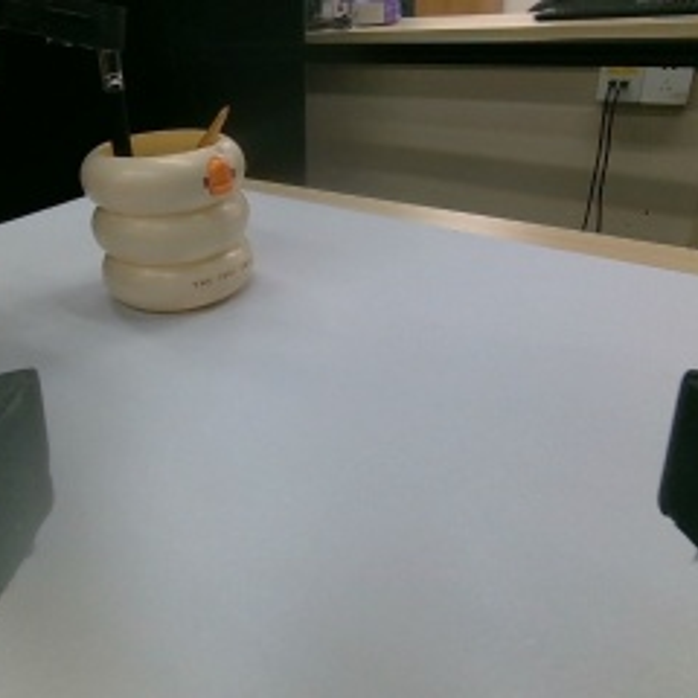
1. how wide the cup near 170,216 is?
~9.8 cm
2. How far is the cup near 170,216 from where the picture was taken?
~37.7 cm
